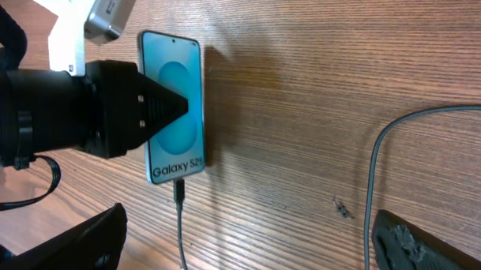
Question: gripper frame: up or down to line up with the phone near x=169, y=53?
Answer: up

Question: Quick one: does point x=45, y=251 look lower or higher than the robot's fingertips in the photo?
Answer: lower

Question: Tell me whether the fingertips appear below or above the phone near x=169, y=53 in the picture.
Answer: below

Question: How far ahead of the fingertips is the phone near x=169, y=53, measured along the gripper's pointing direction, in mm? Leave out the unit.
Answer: 184

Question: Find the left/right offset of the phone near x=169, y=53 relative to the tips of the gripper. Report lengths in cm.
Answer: 8.0 to the left

